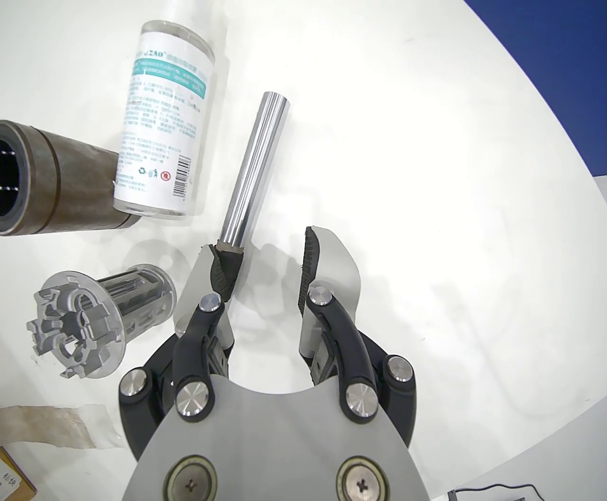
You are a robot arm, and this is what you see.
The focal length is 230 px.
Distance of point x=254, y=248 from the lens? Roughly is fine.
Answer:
0.15 metres
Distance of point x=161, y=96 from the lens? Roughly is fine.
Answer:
0.11 metres
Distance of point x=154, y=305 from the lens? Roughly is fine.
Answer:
0.15 metres
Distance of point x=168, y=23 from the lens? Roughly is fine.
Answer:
0.11 metres
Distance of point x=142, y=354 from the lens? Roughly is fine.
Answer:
0.17 metres
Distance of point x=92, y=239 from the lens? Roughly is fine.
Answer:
0.17 metres
